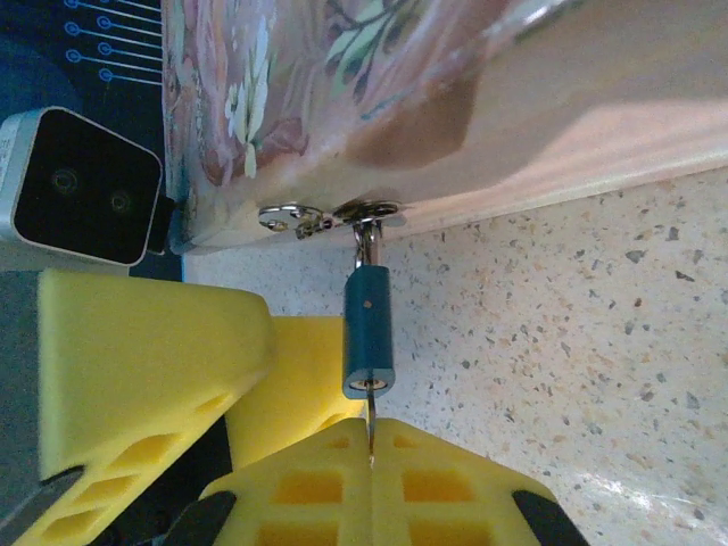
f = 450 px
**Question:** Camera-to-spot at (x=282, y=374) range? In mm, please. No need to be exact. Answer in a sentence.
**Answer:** Looking through the camera, the spot at (x=282, y=374) is about 126 mm away.

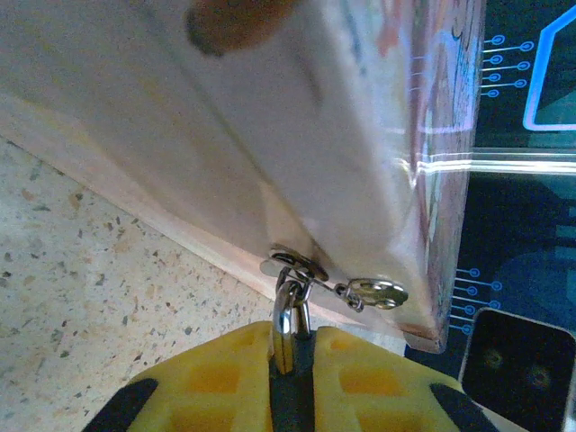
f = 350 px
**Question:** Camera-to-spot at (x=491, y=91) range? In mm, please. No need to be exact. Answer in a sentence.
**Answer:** Looking through the camera, the spot at (x=491, y=91) is about 614 mm away.

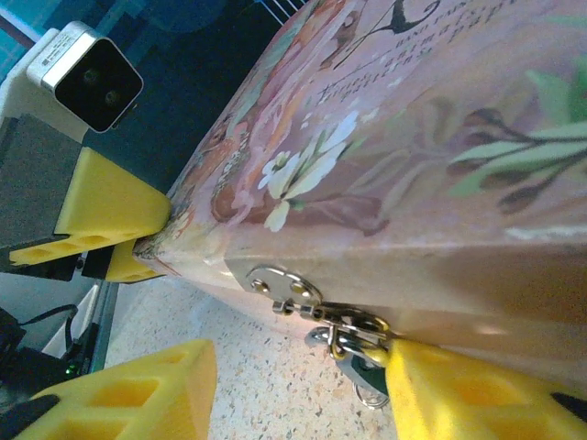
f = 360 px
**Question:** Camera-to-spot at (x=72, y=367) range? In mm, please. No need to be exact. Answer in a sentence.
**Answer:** Looking through the camera, the spot at (x=72, y=367) is about 399 mm away.

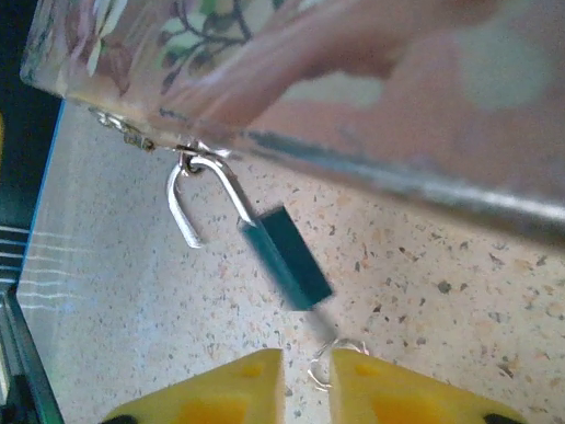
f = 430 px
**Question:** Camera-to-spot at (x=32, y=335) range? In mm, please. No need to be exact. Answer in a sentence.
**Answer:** Looking through the camera, the spot at (x=32, y=335) is about 459 mm away.

